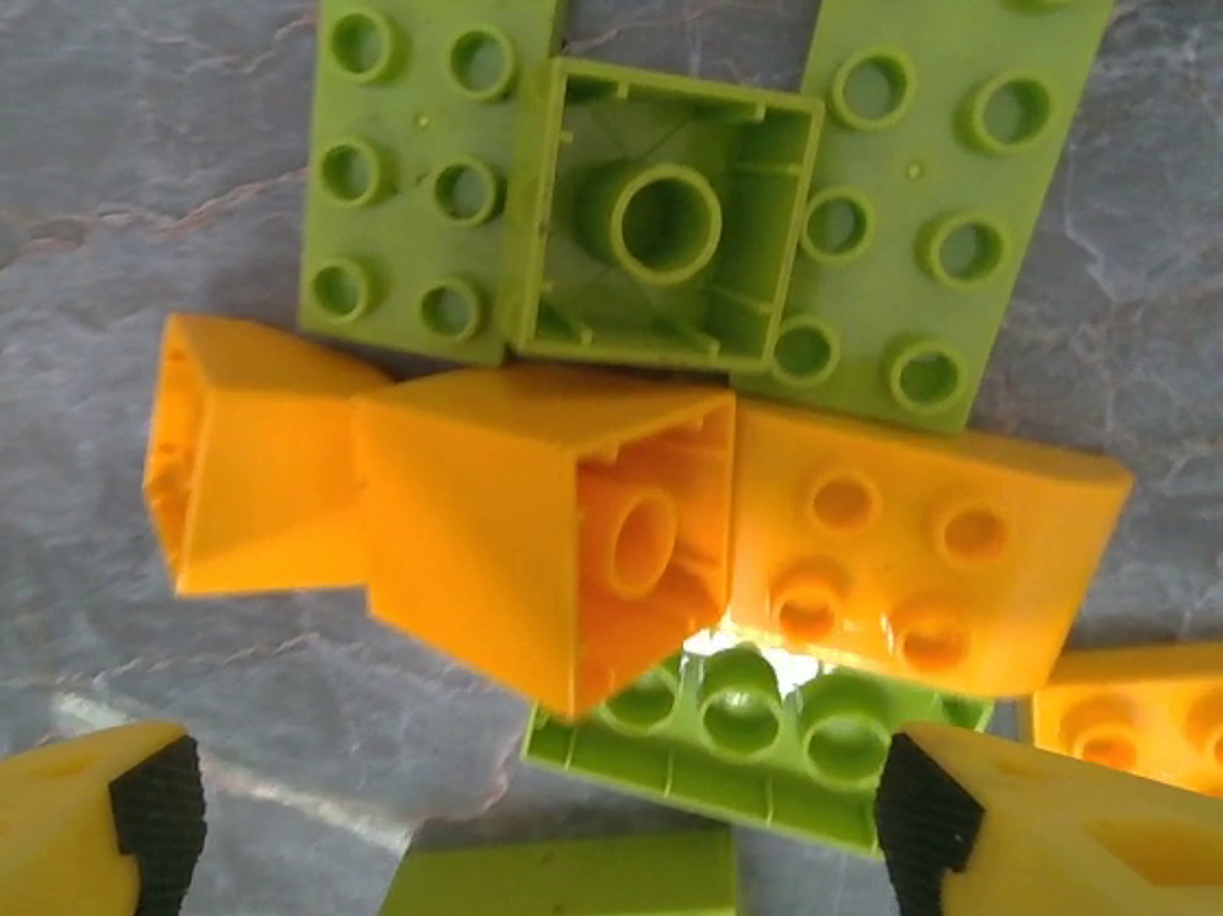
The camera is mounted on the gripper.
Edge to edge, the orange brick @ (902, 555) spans 3 cm.
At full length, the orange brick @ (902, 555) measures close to 5 cm.
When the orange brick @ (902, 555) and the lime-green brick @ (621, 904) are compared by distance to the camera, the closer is the orange brick.
